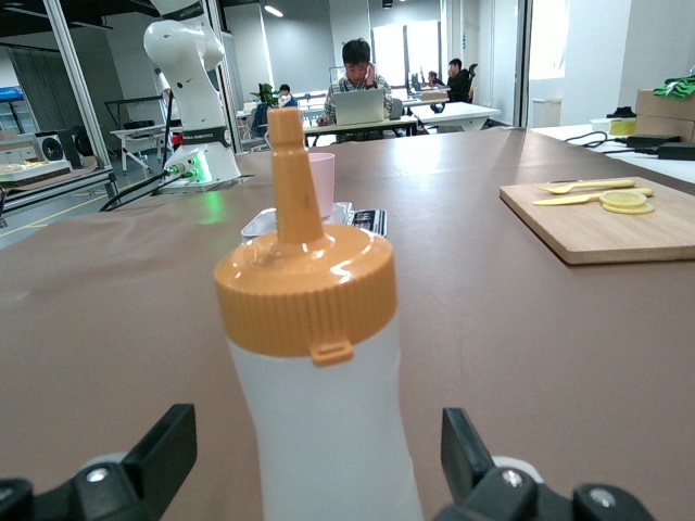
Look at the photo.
Operator: Seen from my wrist camera, is the bottle at pixel (x=317, y=403) above or below my line, and how far (cm)? No need to be exact. Spell it out.
Robot: Up: three centimetres.
Operator: How far must you still advance to be level with the cup at pixel (x=324, y=180) (cm)? No need to be exact. Spell it out.
Robot: Forty-two centimetres.
